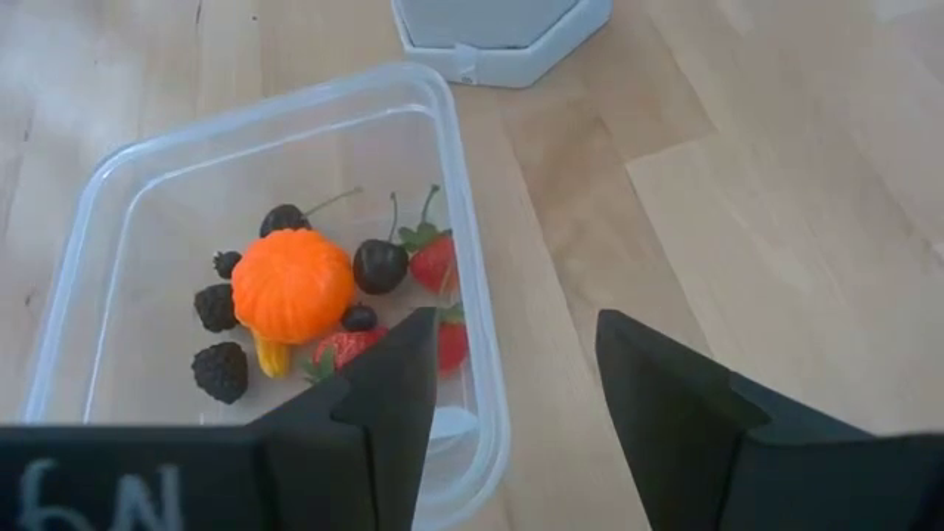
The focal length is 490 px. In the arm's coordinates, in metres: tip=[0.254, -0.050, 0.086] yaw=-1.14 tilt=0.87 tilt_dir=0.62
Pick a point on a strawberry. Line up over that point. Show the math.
Strawberry: pixel (453, 338)
Going straight down, the gripper lands at: (551, 422)
Gap right in the image ≈ -0.035 m
Gap up in the image ≈ 0.031 m
Image right, in the arm's axes = (cos(yaw), sin(yaw)) = (cos(-1.14), sin(-1.14)) = (0.418, -0.909)
Image up, in the arm's axes = (-sin(yaw), cos(yaw)) = (0.909, 0.418)
Move = gap right × image right + gap up × image up = -0.035 × (0.418, -0.909) + 0.031 × (0.909, 0.418) = (0.014, 0.045) m
Target = tip + move = (0.254, -0.050) + (0.014, 0.045) = (0.268, -0.005) m
Distance to move = √(0.014² + 0.045²) = 0.047 m
Lined up before moving (within 0.02 m)? 0.047 ≥ 0.02, so no
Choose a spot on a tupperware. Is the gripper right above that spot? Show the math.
Tupperware: pixel (182, 192)
Going straight down, the gripper lands at: (551, 422)
Gap right in the image ≈ -0.154 m
Gap up in the image ≈ 0.096 m
Image right, in the arm's axes = (cos(yaw), sin(yaw)) = (cos(-1.14), sin(-1.14)) = (0.418, -0.909)
Image up, in the arm's axes = (-sin(yaw), cos(yaw)) = (0.909, 0.418)
Move = gap right × image right + gap up × image up = -0.154 × (0.418, -0.909) + 0.096 × (0.909, 0.418) = (0.023, 0.180) m
Target = tip + move = (0.254, -0.050) + (0.023, 0.180) = (0.277, 0.130) m
Distance to move = √(0.023² + 0.180²) = 0.181 m
Lined up (within 0.02 m)? 0.181 ≥ 0.02, so no
